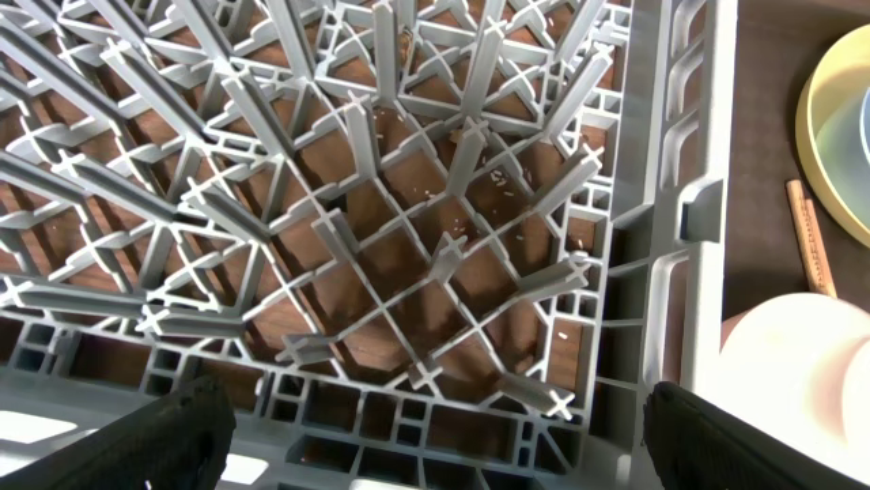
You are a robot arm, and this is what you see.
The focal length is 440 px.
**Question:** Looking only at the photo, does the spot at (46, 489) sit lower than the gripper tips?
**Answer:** Yes.

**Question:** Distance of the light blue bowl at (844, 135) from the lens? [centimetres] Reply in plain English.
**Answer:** In this image, the depth of the light blue bowl at (844, 135) is roughly 28.0 cm.

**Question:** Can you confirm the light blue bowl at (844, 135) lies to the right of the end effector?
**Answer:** yes

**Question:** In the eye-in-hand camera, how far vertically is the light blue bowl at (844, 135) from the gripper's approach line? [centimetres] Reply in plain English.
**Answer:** In the wrist view, the vertical jog that puts the tool tip in line with the light blue bowl at (844, 135) is 1.2 cm up.

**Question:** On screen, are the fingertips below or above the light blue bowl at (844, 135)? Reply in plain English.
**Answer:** The fingertips appear below the light blue bowl at (844, 135) in the image.

